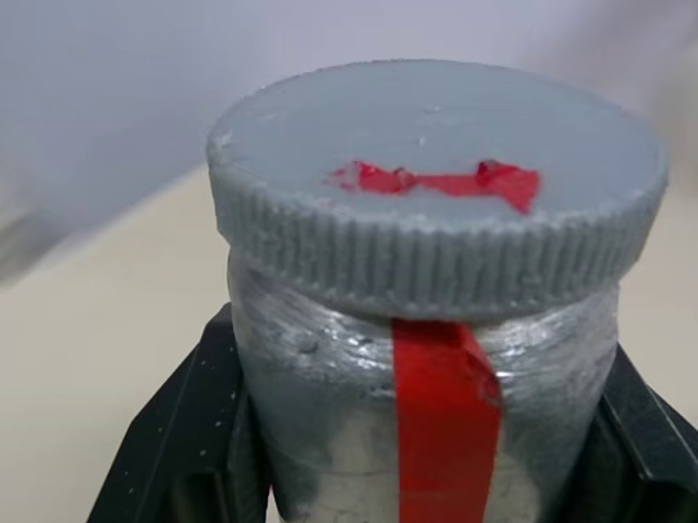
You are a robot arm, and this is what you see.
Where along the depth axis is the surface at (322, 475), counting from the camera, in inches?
2.4 in.
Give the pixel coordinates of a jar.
(329, 494)
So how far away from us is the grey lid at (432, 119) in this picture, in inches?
2.6 in.
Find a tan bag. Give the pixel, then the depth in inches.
Not visible.
